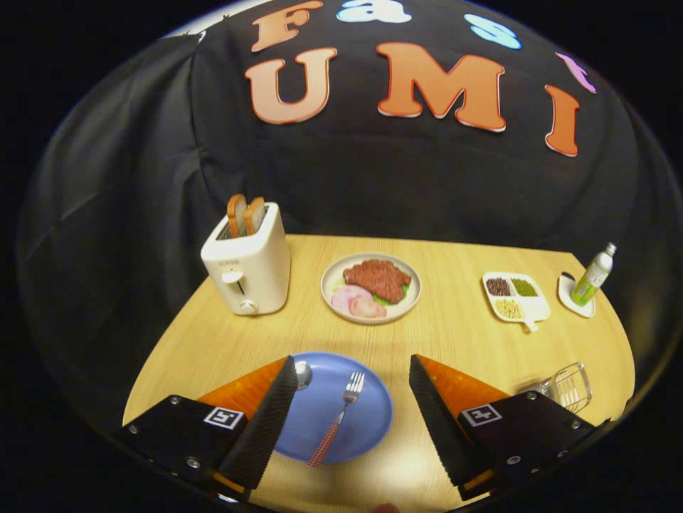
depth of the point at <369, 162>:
59 centimetres
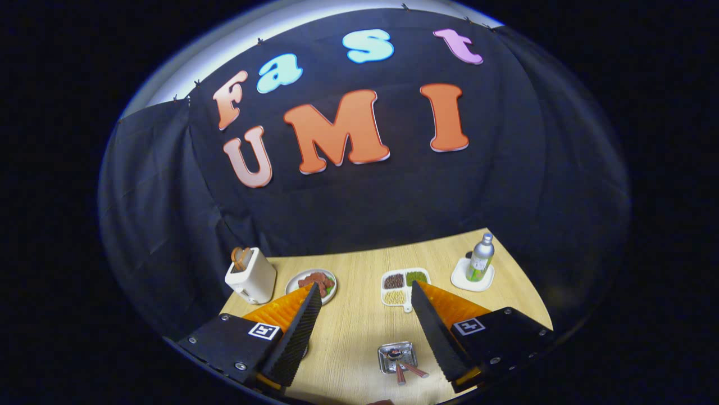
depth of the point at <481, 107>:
47 centimetres
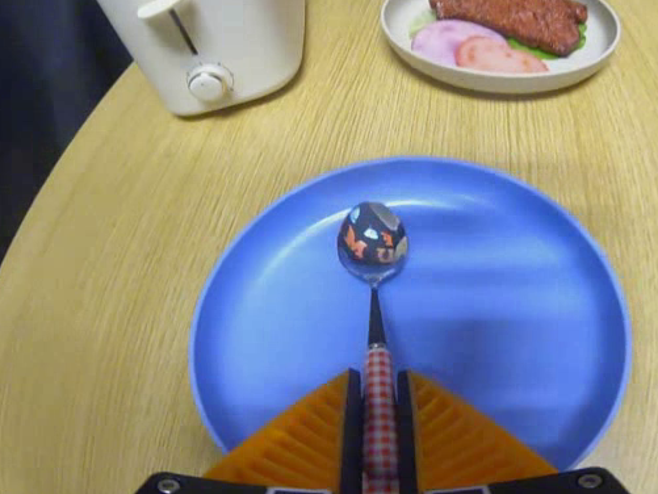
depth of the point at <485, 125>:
25 centimetres
